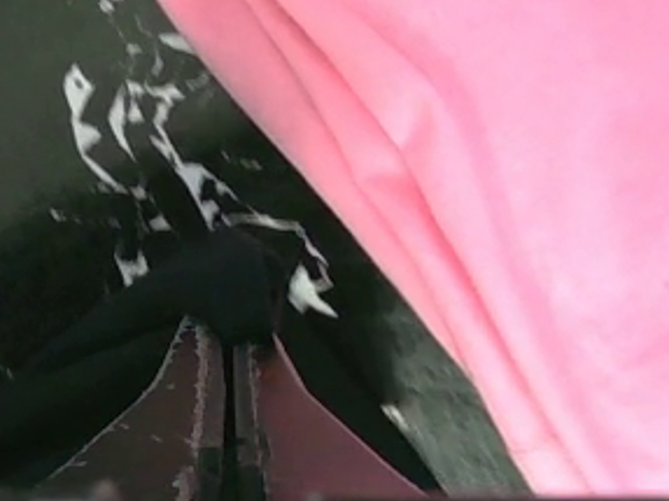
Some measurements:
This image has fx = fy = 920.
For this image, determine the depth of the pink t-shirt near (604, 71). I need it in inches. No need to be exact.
9 in
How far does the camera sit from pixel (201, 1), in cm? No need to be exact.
23 cm
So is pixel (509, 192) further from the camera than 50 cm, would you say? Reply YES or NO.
NO
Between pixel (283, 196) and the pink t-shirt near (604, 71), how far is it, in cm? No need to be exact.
9 cm
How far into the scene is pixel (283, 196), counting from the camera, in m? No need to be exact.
0.25 m
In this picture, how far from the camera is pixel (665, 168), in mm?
233 mm
